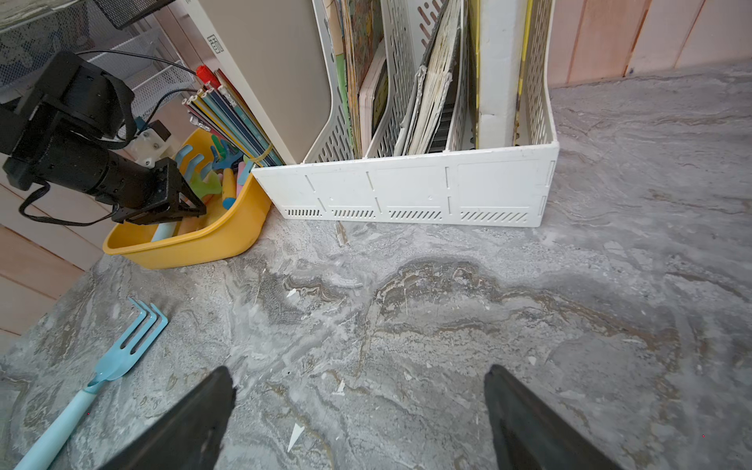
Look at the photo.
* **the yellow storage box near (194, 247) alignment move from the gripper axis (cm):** 23.2 to the left, then 9.2 down
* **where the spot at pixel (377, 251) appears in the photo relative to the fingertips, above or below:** above
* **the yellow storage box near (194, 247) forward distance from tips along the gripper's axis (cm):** 25.1
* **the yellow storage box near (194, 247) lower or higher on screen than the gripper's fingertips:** higher
